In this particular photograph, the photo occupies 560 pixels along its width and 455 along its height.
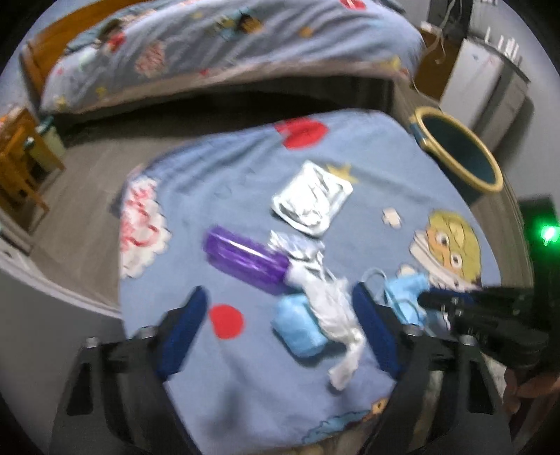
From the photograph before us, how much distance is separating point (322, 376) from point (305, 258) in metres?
0.12

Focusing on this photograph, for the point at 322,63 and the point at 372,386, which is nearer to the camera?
the point at 372,386

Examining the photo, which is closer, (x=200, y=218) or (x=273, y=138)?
(x=200, y=218)

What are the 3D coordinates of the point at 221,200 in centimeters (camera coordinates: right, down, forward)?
(-7.4, -3.9, 26.3)

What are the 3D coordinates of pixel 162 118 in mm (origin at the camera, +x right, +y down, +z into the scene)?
(-524, -502, 756)

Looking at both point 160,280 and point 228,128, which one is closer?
point 160,280

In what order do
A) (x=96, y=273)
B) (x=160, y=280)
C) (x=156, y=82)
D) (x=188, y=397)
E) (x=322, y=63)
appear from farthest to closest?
(x=156, y=82) > (x=96, y=273) > (x=322, y=63) > (x=160, y=280) > (x=188, y=397)

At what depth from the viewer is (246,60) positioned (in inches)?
17.71

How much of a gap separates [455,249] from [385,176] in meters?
0.15

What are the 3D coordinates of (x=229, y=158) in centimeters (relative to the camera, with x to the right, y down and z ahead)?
(-7.2, -10.2, 28.6)

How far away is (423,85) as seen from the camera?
0.97 m

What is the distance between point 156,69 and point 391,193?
2.619 feet

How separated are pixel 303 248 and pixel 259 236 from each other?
0.05 metres

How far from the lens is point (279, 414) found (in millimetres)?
147

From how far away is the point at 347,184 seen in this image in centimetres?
27.7

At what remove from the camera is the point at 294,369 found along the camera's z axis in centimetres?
17.1

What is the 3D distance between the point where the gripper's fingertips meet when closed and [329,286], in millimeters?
59

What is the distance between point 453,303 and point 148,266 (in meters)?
0.31

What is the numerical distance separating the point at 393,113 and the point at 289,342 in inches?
41.90

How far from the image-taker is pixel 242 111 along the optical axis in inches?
29.40

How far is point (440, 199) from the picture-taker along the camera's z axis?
0.27 metres

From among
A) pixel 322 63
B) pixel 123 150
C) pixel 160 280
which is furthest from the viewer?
pixel 123 150

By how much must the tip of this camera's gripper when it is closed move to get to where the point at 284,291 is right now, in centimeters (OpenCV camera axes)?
(0.4, 2.4, 7.8)

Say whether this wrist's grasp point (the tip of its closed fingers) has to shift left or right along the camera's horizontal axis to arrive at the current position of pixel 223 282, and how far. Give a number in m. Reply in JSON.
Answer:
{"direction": "left", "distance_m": 0.058}

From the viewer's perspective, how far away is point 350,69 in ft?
1.21

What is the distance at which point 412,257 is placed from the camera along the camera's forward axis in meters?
0.23

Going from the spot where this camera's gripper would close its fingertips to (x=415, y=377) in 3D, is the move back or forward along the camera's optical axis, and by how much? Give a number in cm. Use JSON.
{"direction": "back", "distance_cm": 8.5}
